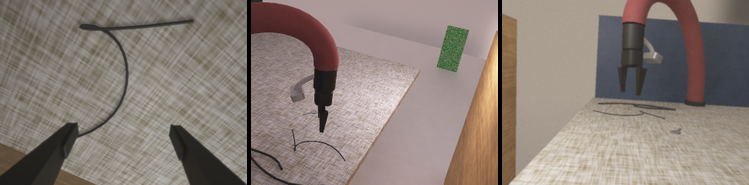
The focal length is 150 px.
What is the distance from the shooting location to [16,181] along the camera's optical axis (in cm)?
6.7

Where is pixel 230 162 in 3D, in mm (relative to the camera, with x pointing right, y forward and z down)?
(172, 229, 113)

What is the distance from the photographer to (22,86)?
18.4cm

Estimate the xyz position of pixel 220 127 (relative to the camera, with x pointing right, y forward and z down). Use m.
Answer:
(0.139, 0.205, 0.049)

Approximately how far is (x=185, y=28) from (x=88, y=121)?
0.541 ft

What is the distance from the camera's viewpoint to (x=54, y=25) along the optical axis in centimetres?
15.9

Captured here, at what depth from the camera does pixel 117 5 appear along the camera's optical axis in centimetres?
15.1

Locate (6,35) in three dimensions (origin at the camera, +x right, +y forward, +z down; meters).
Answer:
(-0.126, 0.163, -0.062)

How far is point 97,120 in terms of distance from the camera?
7.93 inches

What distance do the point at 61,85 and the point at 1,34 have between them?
7.9cm

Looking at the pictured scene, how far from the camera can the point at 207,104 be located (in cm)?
19.2

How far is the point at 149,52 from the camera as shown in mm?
168

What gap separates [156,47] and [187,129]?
0.124m

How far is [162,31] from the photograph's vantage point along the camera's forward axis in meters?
0.160

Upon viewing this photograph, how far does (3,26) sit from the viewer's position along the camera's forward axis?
160 mm

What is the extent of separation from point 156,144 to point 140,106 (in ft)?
0.222
